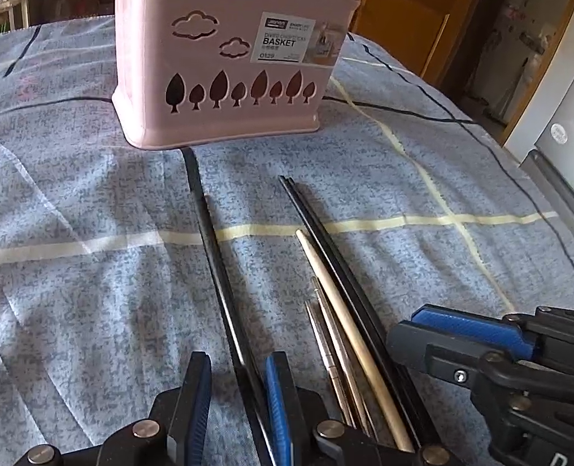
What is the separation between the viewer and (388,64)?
489 millimetres

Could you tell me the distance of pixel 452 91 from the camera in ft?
9.362

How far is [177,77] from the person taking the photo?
0.590 feet

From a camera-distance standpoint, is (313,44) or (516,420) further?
(313,44)

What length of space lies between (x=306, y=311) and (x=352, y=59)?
417mm

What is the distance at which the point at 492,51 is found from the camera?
265.3 cm

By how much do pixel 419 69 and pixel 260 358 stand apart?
190.2 cm

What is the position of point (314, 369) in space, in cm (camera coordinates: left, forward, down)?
(-1.2, 13.2, 5.5)

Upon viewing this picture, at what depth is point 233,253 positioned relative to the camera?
160 mm

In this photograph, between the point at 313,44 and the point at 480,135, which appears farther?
the point at 480,135

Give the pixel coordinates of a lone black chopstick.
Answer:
(214, 262)

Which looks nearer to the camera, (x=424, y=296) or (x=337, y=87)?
(x=424, y=296)

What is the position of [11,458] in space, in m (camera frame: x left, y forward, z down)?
(0.093, 0.071, 0.076)

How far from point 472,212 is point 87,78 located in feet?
1.105

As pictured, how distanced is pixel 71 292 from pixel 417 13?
1788 mm

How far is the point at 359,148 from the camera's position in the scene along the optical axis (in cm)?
25.3

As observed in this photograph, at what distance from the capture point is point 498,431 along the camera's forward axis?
0.247ft

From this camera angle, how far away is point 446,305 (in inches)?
6.86

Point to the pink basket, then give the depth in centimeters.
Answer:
(229, 64), 19.1 centimeters
